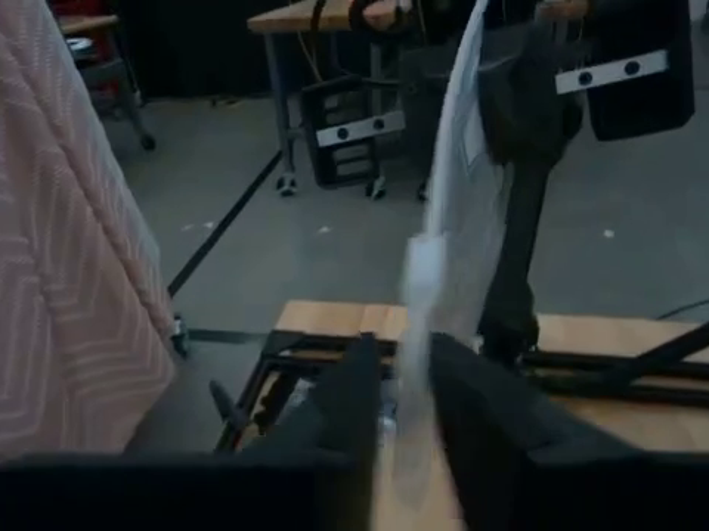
**Question:** Tell me how far into the scene point column 587, row 306 sits, measured from the camera. I need it in m.
**Answer:** 1.91m

**Question:** camera to point column 330, row 86 distance pls
I need it in m.
**Answer:** 0.26m

**Question:** Is point column 350, row 263 less than 1m out from the lens? Reply YES or NO.
**Answer:** NO

